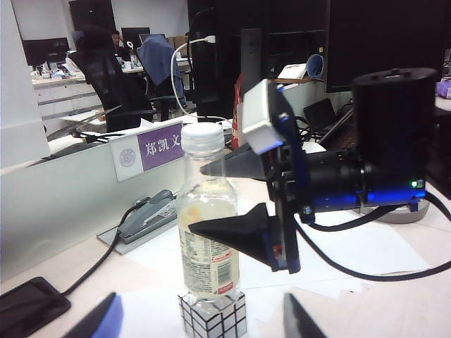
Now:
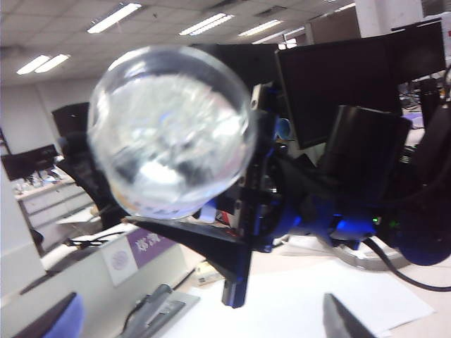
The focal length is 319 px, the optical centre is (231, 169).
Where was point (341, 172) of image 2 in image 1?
moved
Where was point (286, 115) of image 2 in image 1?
[322, 50]
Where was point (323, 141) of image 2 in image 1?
[350, 89]
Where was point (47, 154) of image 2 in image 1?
[59, 47]
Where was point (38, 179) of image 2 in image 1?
[47, 70]
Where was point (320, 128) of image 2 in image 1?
[353, 74]
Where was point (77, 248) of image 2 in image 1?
[83, 140]
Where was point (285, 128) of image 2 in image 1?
[317, 66]
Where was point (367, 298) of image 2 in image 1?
[365, 243]
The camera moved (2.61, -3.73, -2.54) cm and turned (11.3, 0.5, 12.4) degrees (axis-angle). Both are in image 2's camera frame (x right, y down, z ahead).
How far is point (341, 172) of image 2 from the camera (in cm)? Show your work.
Same point in image 1: it moved, so can't triangulate
Depth ≈ 26.5 cm
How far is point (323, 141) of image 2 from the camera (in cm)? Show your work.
Same point in image 1: (350, 89)
Lens distortion: small
Corrected for the turn = (350, 89) rotated by (-11.3, -0.5, -12.4) degrees = (330, 131)
Parallax in y = 131 - 141 = -10 px
Pixels from centre = 131 - 169 = -38 px
Depth = (focal length · move down - pixels from centre · move ahead) / parallax = (319 · (-3.73) - (-38) · (-2.54)) / (-10) = (-1189.87 - 96.52) / (-10) = -1286.39 / (-10) = 128.6 cm
